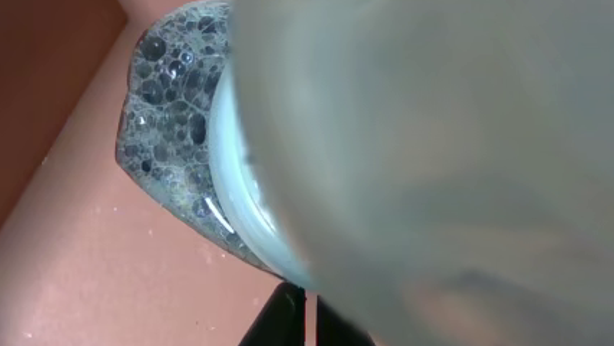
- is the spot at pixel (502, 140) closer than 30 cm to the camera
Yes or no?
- Yes.
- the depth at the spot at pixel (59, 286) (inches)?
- It's roughly 6.6 in from the lens.
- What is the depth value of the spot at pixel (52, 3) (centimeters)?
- Depth: 11.6 cm.
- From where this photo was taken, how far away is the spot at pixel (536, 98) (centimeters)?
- That's 18.2 cm.
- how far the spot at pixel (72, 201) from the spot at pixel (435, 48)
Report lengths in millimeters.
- Looks like 147 mm.
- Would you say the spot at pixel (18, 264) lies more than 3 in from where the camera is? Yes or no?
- Yes.
